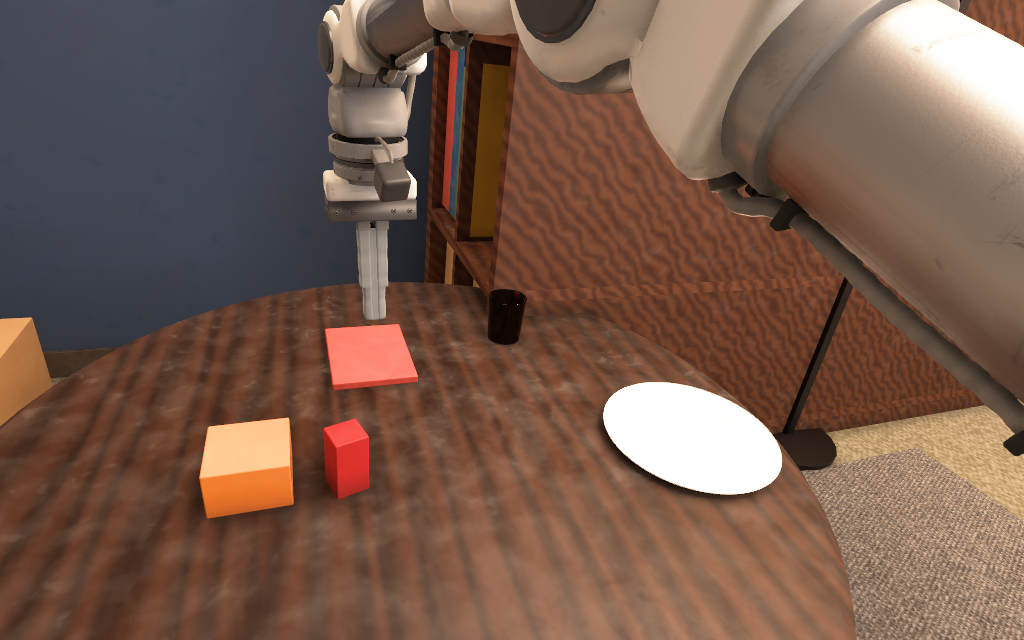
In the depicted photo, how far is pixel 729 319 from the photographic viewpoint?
1.370 metres

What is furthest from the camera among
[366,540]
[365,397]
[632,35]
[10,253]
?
[10,253]

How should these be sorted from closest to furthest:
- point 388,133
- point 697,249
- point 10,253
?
1. point 388,133
2. point 697,249
3. point 10,253

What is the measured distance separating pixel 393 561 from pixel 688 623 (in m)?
0.310

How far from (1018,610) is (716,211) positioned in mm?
1058

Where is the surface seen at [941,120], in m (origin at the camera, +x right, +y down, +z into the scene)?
(0.093, -0.043, 0.123)

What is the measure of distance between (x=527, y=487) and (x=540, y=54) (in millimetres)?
602

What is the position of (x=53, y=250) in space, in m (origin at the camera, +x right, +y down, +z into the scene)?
(-1.157, -0.175, 1.440)

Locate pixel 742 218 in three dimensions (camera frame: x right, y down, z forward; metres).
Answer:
(0.501, -0.221, 1.240)

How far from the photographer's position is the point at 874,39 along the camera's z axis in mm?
134

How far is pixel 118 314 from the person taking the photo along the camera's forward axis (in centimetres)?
156.2

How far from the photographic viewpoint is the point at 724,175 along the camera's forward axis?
186 millimetres

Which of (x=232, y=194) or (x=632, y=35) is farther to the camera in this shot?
(x=232, y=194)

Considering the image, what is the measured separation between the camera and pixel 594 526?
680 millimetres

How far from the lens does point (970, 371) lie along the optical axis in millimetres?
141

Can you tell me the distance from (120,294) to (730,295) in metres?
1.581

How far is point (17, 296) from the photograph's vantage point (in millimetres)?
1460

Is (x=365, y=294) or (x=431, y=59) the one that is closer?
(x=365, y=294)

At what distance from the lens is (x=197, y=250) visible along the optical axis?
5.100ft

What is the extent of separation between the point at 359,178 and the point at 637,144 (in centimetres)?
70.8

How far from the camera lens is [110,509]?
2.054ft

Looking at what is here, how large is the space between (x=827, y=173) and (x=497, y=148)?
1187 mm

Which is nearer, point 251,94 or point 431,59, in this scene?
point 251,94
